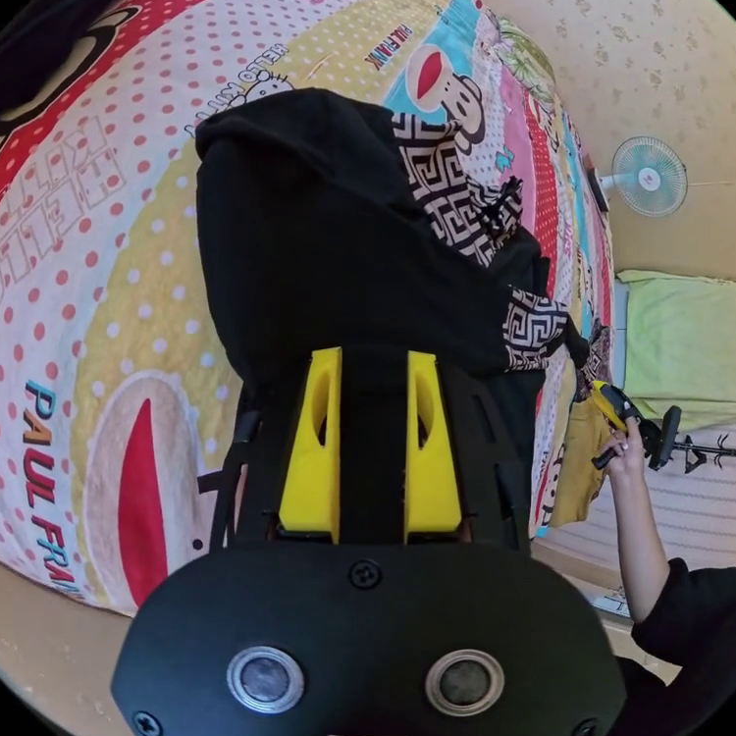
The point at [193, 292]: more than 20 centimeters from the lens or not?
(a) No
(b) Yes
a
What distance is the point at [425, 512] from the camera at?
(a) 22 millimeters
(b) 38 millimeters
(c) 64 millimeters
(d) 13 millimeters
c
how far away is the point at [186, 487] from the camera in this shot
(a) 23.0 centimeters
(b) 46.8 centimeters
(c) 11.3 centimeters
c
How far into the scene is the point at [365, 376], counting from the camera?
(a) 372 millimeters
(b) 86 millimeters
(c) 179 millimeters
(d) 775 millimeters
c
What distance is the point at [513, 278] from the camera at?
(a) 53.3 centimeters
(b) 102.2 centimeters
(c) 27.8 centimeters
c
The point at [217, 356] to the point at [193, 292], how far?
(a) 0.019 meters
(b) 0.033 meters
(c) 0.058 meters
b
